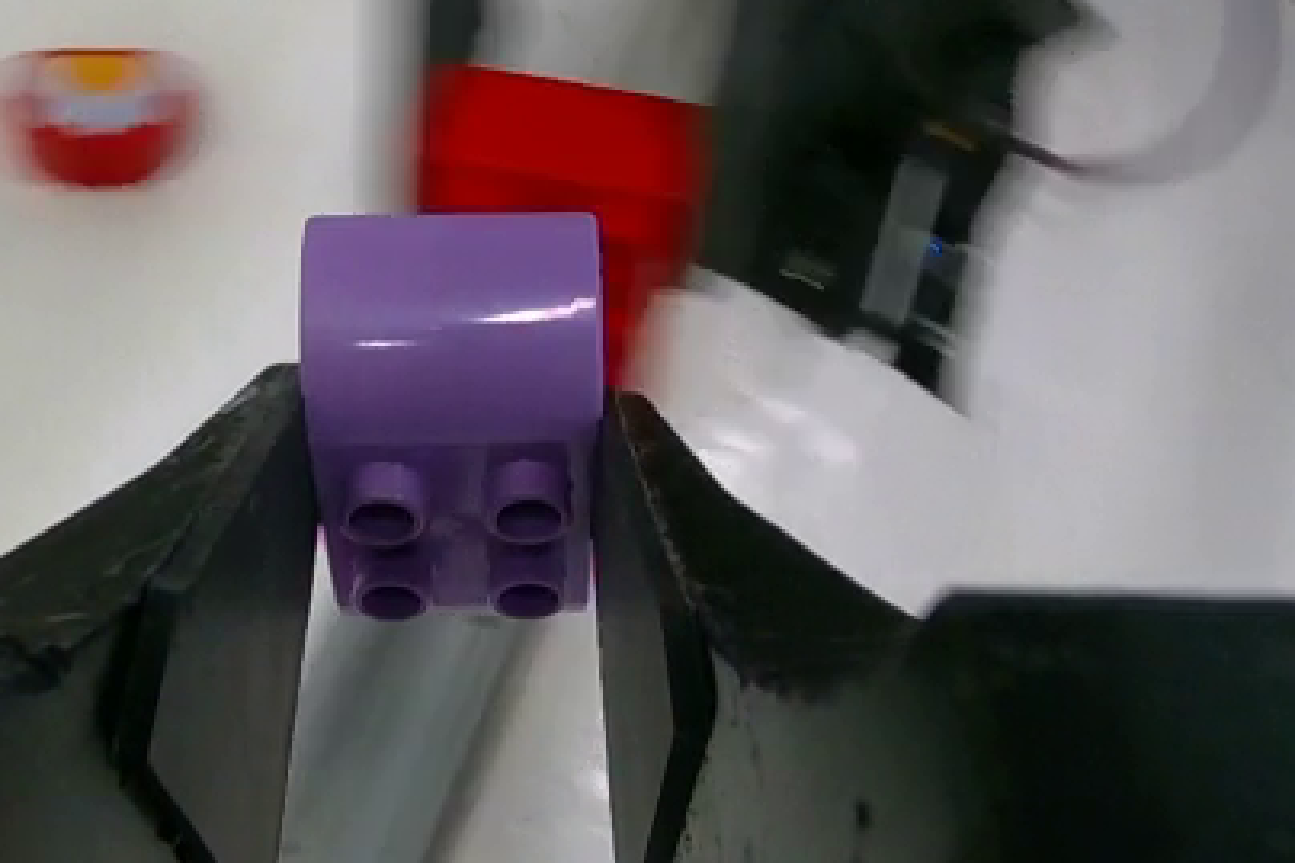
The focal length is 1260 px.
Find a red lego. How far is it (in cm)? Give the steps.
Location: (91, 113)
Edge pixels: (94, 49), (94, 187)
Span in the image = 187 - 49 = 138 px
True span ≈ 4.8 cm
Depth = focal length × true span / span in the image = 1260 × 4.8 / 138 = 43.8 cm
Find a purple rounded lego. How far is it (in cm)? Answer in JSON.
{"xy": [453, 354], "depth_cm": 13.3}
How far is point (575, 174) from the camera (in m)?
0.15
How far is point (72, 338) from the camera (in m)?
0.43
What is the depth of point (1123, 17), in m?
0.66
